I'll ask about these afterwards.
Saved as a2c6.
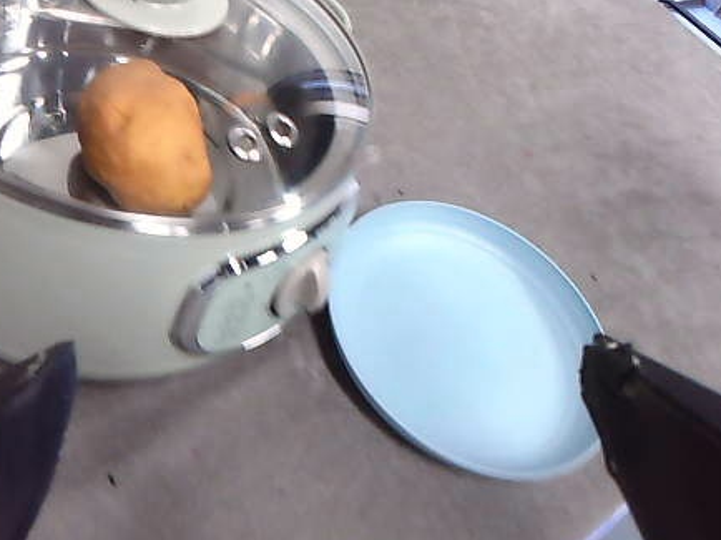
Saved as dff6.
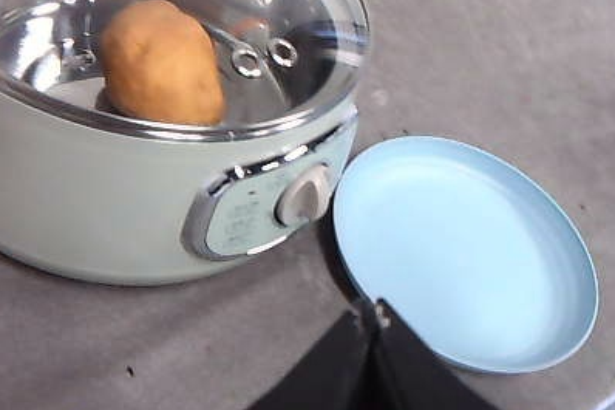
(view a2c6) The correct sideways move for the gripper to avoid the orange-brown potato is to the right.
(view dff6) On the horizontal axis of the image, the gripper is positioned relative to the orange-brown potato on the right.
